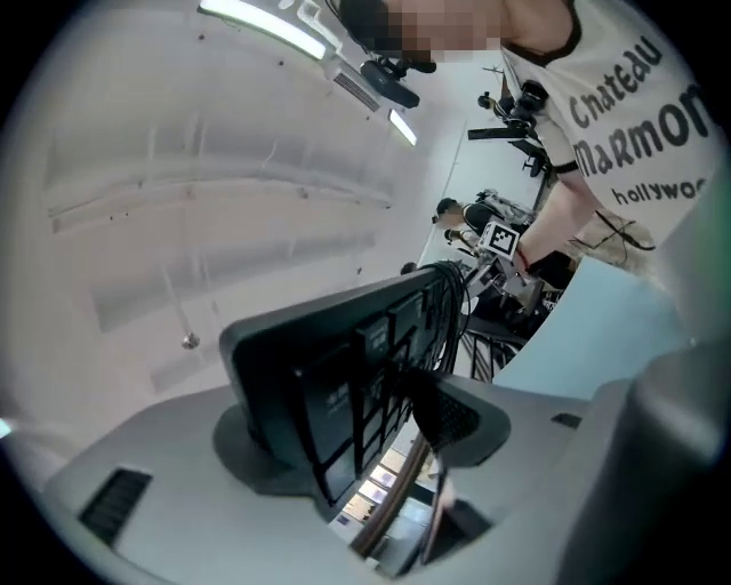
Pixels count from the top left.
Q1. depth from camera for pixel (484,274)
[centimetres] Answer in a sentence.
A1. The camera is separated from pixel (484,274) by 30.7 cm.

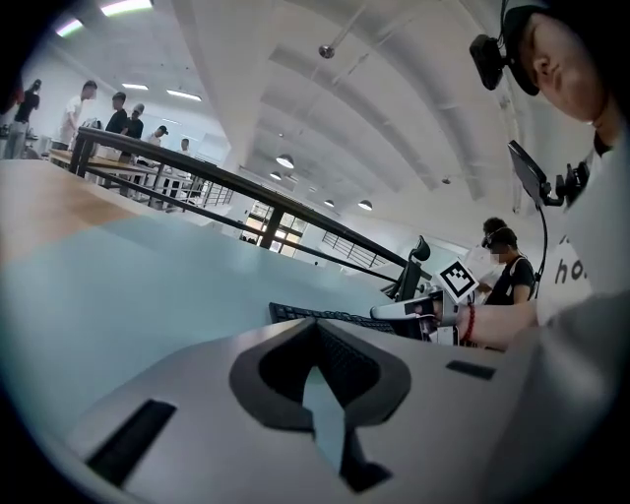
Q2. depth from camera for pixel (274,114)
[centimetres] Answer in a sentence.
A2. The camera is separated from pixel (274,114) by 328.5 cm.

